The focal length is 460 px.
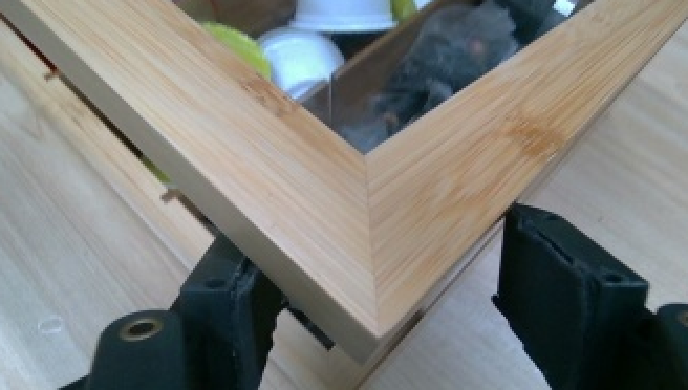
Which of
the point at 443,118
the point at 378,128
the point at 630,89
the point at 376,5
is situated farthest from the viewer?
the point at 630,89

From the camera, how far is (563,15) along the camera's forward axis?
200 millimetres

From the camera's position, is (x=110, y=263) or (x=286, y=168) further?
(x=110, y=263)

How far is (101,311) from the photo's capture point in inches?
7.68

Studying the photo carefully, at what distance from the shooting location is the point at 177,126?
0.086 meters

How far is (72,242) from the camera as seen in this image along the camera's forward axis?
0.689ft

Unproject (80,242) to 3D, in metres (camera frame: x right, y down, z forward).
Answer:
(-0.121, 0.022, 0.210)

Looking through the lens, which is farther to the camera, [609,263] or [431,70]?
[431,70]

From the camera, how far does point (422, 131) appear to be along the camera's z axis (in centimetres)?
9.6

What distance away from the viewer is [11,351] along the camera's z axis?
0.186 metres

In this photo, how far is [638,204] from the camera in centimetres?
23.0

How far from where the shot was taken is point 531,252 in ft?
0.272

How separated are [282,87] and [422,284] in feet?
0.420

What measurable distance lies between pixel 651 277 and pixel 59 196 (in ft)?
0.935

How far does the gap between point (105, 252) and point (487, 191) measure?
0.183 metres

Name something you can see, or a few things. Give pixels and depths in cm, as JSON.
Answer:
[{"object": "tea box lid", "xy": [351, 177], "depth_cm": 8.6}]

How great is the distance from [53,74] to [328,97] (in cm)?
9.7

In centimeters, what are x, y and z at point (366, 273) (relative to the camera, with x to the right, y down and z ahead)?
(0.4, 1.3, 7.4)
